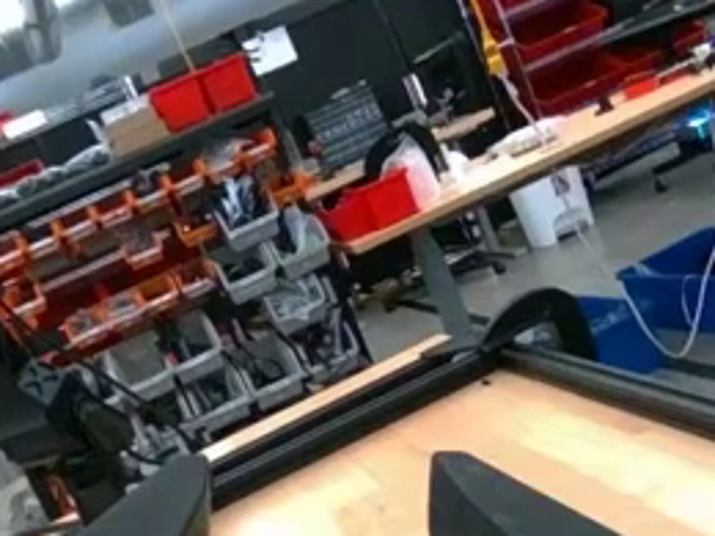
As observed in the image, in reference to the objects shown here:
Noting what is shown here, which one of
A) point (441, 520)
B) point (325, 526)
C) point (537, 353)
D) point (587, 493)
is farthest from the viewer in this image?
point (537, 353)

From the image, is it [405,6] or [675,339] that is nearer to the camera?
[675,339]

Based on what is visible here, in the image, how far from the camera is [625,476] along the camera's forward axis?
1.770 ft

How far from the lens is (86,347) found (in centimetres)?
221.2

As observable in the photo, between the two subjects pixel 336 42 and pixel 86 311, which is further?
pixel 336 42

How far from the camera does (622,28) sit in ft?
12.20

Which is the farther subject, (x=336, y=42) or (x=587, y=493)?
(x=336, y=42)

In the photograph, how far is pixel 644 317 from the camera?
9.473 feet

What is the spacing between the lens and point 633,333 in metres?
2.74

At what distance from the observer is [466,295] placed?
3755mm

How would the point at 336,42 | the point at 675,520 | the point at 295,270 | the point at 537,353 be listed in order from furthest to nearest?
the point at 336,42, the point at 295,270, the point at 537,353, the point at 675,520

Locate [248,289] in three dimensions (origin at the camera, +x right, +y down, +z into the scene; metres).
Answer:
(-0.277, 0.056, 2.229)

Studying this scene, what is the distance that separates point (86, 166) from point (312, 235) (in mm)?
598

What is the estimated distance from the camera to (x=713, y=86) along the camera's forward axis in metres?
2.58

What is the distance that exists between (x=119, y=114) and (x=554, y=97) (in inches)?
82.77

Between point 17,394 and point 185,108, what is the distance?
166.1 cm

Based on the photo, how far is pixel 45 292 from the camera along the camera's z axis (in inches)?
86.12

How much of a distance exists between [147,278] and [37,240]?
0.30m

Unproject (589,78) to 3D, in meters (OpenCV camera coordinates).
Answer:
(0.918, -0.758, 3.825)

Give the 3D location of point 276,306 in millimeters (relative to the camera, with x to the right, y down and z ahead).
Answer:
(-213, 101, 2289)

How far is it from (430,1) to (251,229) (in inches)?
111.66

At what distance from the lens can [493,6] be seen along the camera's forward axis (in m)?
3.81

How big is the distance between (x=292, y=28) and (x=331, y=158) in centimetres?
82.5
